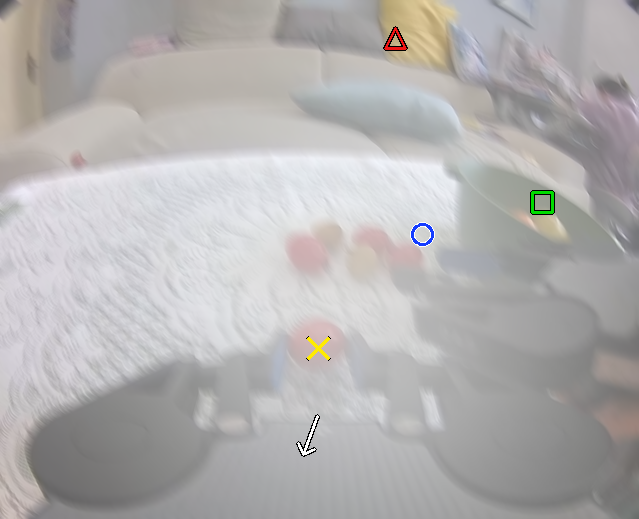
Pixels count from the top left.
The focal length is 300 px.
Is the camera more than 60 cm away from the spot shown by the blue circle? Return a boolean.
False
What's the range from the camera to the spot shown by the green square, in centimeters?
29.5 cm
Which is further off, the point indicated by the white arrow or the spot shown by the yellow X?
The spot shown by the yellow X
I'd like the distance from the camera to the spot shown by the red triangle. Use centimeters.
104.6 cm
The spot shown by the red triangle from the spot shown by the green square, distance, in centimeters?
122.9 cm
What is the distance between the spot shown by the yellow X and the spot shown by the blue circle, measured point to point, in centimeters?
21.3 cm
